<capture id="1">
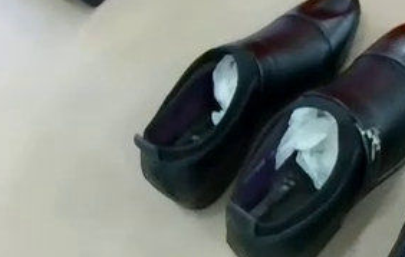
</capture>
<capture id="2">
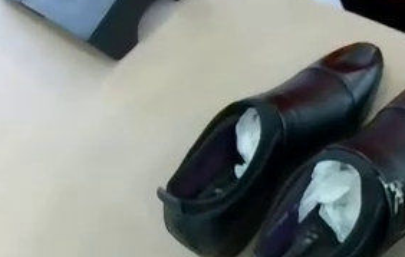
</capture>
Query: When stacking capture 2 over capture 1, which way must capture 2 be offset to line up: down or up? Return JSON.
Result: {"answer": "up"}
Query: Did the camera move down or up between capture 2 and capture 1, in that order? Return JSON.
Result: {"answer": "down"}
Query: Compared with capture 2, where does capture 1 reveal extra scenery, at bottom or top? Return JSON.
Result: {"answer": "bottom"}
